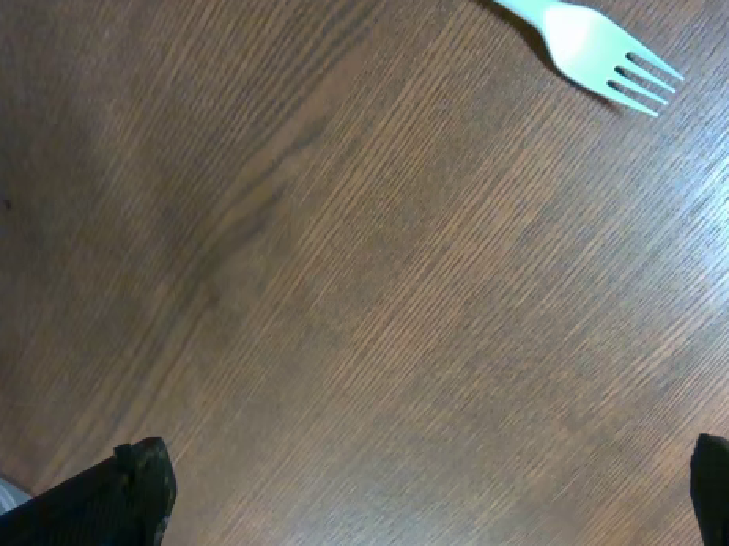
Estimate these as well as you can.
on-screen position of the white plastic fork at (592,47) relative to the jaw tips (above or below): above
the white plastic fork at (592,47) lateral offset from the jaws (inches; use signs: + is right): +2.7
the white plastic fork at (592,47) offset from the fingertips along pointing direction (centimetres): 15.2
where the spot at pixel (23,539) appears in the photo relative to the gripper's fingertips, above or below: below
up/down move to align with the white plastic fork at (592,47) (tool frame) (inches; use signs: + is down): -2.8
